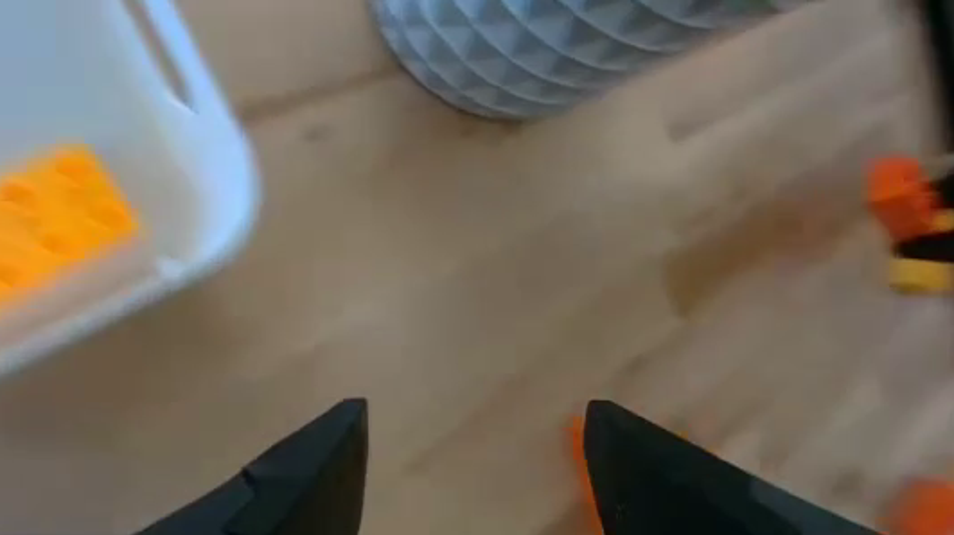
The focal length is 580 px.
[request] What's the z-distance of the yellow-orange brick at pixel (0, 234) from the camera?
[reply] 16.8 cm.
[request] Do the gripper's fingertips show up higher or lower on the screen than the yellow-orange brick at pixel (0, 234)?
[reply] The gripper's fingertips are lower in the 2D image.
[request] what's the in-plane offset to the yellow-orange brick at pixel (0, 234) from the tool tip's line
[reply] Go 13.6 cm left and 2.4 cm up.
